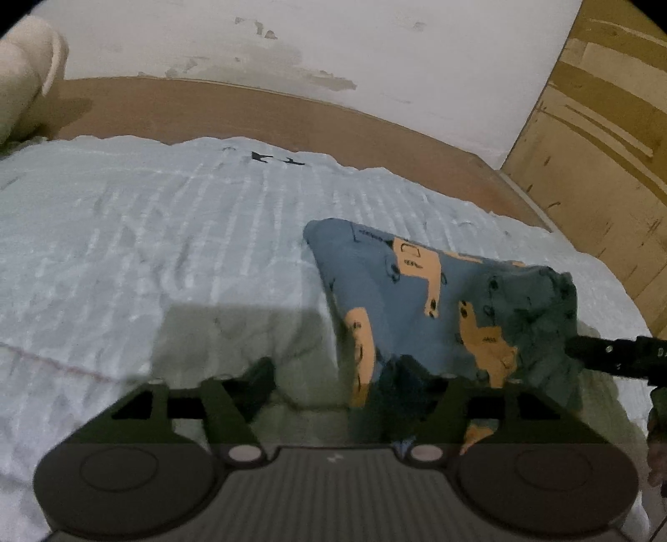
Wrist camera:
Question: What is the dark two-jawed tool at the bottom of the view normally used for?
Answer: Gripping and picking things up

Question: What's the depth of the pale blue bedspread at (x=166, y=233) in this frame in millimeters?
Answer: around 209 mm

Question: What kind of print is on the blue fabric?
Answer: Orange cartoon animals

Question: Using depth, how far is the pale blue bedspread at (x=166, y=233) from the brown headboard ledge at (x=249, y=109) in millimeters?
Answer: around 631 mm

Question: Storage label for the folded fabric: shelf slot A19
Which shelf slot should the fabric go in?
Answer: A19

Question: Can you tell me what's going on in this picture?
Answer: A dark gripper is in front of a piece of blue printed fabric lying on a pale quilted cover, with a brown ledge and a scuffed white wall behind it.

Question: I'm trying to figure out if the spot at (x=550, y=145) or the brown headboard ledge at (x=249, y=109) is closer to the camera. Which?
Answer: the brown headboard ledge at (x=249, y=109)

